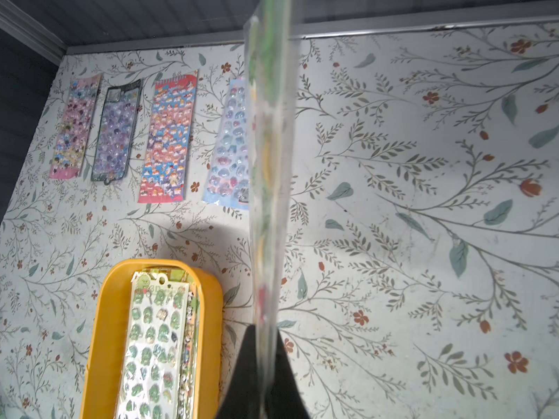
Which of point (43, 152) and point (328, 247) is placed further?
point (43, 152)

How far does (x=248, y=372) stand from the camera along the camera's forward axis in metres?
0.070

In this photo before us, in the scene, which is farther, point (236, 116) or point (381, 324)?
point (236, 116)

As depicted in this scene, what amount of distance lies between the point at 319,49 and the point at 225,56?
160 millimetres

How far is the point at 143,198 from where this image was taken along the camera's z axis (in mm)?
385

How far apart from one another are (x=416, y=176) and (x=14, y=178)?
0.876 meters

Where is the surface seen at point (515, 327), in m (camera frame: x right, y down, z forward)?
(0.211, 0.099, 0.227)

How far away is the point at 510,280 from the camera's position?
9.20 inches

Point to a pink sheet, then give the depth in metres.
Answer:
[74, 126], 0.481 metres

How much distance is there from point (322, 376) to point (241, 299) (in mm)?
121

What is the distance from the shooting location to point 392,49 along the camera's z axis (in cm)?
30.6

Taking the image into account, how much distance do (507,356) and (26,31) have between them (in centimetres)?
100.6

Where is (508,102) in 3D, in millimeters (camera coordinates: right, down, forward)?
(238, -104, 259)

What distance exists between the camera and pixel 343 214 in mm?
288

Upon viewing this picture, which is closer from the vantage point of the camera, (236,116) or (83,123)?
(236,116)

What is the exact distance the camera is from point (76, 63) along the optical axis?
52.7 cm

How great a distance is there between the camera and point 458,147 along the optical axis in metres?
0.265

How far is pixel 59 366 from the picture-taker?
37.7cm
